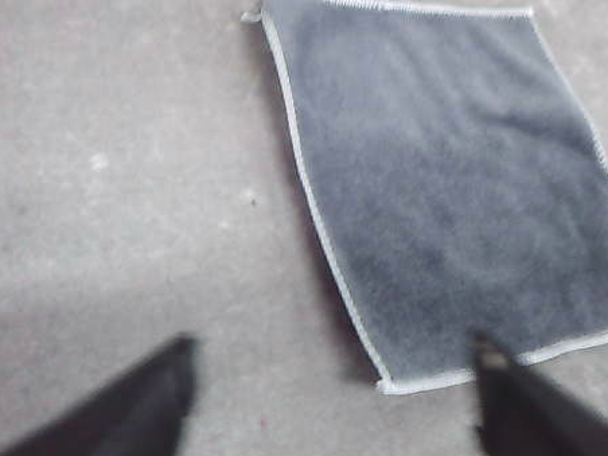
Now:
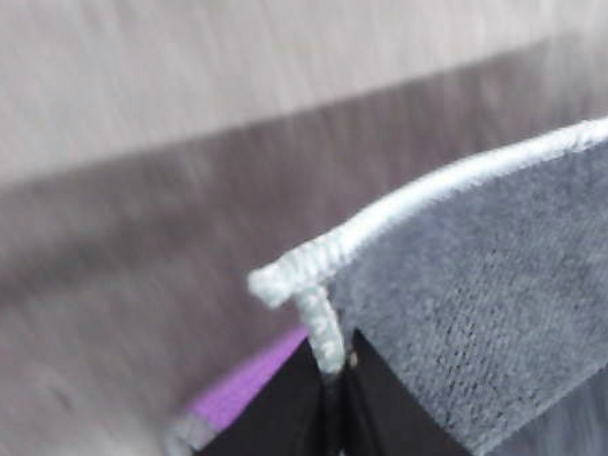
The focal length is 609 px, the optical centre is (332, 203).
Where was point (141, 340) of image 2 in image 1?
[289, 189]
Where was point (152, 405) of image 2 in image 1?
[292, 216]
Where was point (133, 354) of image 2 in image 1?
[285, 193]
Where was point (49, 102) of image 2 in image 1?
[258, 89]
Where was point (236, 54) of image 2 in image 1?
[343, 80]
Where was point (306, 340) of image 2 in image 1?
on the gripper
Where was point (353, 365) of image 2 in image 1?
on the gripper
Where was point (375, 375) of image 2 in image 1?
on the gripper
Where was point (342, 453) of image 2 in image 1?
on the gripper
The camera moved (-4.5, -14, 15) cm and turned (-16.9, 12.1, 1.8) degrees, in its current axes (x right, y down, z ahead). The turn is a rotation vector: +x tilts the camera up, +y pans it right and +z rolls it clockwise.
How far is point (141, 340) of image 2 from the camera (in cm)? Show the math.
Same point in image 1: (289, 189)
Lens distortion: small
Corrected for the turn = (289, 189) rotated by (16.9, -12.1, -1.8) degrees = (145, 1)
Shift in y = 1 − 340 = -339 px
Pixels from centre = 1 − 203 = -202 px
Depth = (focal length × move down − pixels from centre × move ahead) ÷ shift = (609 × (-14) − (-202) × 15) ÷ (-339) = (-8526 − (-3030)) ÷ (-339) = -5496 ÷ (-339) = 16.2 cm
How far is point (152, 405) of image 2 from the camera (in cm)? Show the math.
Same point in image 1: (292, 216)
Lens distortion: small
Corrected for the turn = (292, 216) rotated by (16.9, -12.1, -1.8) degrees = (151, 32)
Shift in y = 32 − 405 = -373 px
Pixels from centre = 32 − 203 = -171 px
Depth = (focal length × move down − pixels from centre × move ahead) ÷ shift = (609 × (-14) − (-171) × 15) ÷ (-373) = (-8526 − (-2565)) ÷ (-373) = -5961 ÷ (-373) = 16.0 cm
